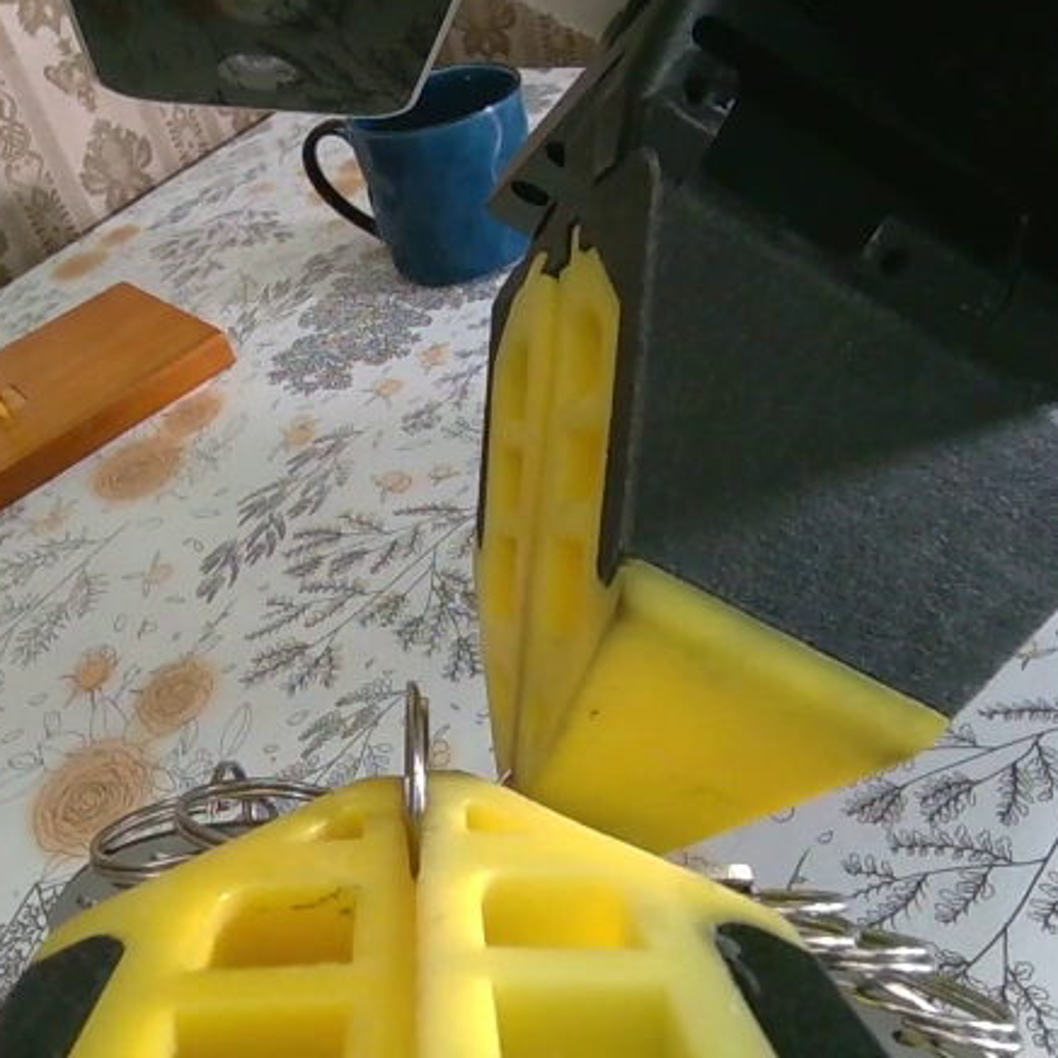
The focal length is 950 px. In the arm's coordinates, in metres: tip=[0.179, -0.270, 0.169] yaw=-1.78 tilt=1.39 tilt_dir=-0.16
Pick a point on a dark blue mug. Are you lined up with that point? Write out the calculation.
Dark blue mug: at (432, 161)
Going straight down, the gripper lands: below the image
Gap right in the image ≈ -0.004 m
Gap up in the image ≈ 0.388 m
Image right, in the arm's axes = (cos(yaw), sin(yaw)) = (cos(-1.78), sin(-1.78)) = (-0.208, -0.978)
Image up, in the arm's axes = (-sin(yaw), cos(yaw)) = (0.978, -0.208)
Move = gap right * image right + gap up * image up = -0.004 * (-0.208, -0.978) + 0.388 * (0.978, -0.208) = (0.380, -0.077) m
New position = tip + move = (0.179, -0.270) + (0.380, -0.077) = (0.559, -0.347) m
Length of the move = sqrt(0.380^2 + (-0.077)^2) = 0.388 m
Lined up (within 0.02 m)? 0.388 >= 0.02, so no
